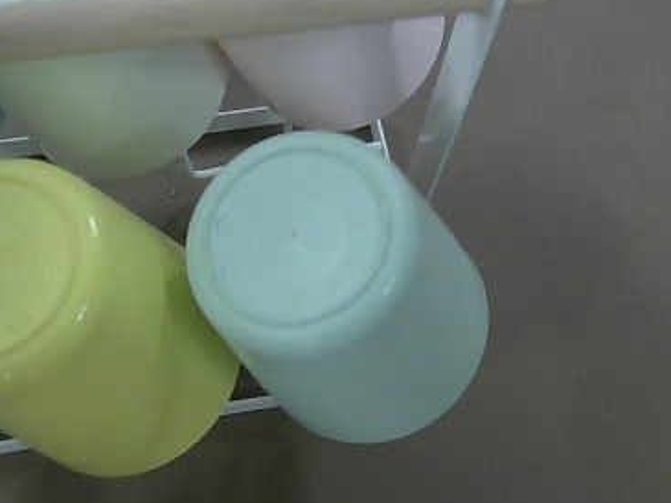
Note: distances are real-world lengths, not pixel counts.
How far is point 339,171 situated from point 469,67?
60 mm

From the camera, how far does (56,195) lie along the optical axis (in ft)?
0.63

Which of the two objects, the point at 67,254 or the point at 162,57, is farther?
the point at 162,57

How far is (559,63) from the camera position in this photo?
16.19 inches

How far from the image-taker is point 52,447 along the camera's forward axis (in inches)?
8.73

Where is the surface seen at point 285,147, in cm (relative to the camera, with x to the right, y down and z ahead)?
(-1.2, -2.5, 20.4)

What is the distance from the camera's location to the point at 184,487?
1.062 ft

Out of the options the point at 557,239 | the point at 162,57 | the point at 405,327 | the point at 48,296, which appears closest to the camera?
the point at 48,296

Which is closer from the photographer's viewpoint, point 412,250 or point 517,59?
point 412,250

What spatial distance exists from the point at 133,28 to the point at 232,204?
0.05 metres

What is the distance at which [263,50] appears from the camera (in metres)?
0.26

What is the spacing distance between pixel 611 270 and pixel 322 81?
0.552 feet

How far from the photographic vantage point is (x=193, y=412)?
23.5cm

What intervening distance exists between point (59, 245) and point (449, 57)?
12.1 cm

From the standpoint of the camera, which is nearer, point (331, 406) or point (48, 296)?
point (48, 296)

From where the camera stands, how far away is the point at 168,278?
20.8 centimetres

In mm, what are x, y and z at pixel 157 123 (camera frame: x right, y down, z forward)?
(-56, -40, 270)

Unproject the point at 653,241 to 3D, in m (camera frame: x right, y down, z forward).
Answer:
(0.140, -0.004, 0.378)

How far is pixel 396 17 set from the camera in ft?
0.70

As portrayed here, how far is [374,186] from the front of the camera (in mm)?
196

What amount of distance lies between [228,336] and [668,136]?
0.28 meters

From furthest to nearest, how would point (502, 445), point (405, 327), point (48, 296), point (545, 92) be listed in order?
point (545, 92) > point (502, 445) > point (405, 327) > point (48, 296)

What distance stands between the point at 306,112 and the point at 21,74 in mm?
95
